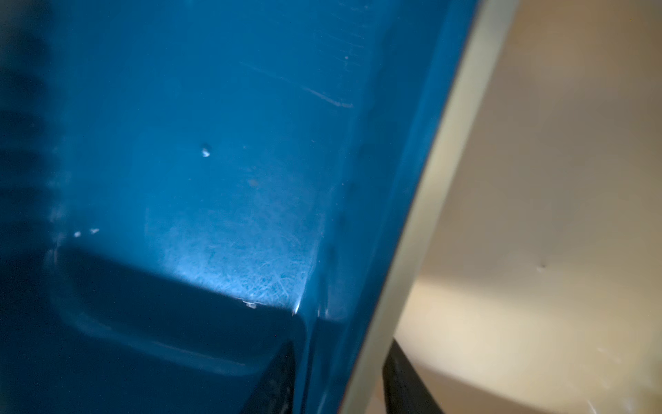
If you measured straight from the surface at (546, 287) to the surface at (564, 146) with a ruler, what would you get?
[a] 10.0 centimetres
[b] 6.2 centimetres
b

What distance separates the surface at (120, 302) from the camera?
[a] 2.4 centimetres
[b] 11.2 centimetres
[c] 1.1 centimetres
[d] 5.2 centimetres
b

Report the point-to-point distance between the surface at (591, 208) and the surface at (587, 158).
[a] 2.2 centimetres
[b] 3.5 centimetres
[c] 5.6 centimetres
a

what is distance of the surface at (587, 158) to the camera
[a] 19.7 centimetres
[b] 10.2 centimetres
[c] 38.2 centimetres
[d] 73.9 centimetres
b

